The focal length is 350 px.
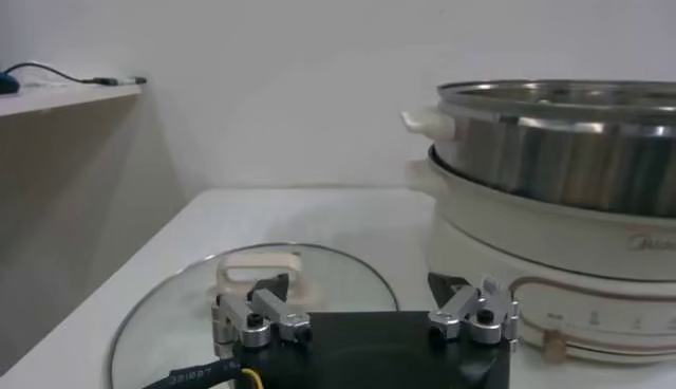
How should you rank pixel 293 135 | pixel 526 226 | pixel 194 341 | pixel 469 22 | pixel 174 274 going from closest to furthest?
pixel 526 226
pixel 194 341
pixel 174 274
pixel 469 22
pixel 293 135

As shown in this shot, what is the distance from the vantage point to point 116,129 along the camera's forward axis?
0.672 metres

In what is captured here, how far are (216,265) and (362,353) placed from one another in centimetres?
35.4

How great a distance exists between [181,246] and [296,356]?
421 mm

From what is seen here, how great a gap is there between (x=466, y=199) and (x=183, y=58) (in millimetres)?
561

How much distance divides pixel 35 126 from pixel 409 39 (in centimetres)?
72.9

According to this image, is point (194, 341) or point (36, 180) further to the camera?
point (36, 180)

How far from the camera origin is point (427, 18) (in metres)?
0.581

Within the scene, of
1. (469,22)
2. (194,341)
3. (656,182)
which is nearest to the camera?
(656,182)

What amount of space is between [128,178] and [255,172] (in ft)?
0.868

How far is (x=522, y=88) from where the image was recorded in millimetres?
459

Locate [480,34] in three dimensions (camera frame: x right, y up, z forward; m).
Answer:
(0.237, 0.278, 0.587)

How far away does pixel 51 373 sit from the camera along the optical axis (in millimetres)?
304

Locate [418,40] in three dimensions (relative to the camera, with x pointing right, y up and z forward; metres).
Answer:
(0.134, 0.270, 0.596)

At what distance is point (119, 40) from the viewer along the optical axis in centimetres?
61.4

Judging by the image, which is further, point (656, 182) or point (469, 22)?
point (469, 22)

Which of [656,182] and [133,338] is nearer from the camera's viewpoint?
[656,182]

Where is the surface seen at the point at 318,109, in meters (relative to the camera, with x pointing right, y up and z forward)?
(-0.043, 0.165, 0.650)

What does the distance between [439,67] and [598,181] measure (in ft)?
1.416

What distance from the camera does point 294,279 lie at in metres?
0.350

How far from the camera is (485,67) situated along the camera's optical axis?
1.996 ft

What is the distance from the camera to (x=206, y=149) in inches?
26.98

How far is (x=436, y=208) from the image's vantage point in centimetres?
39.0
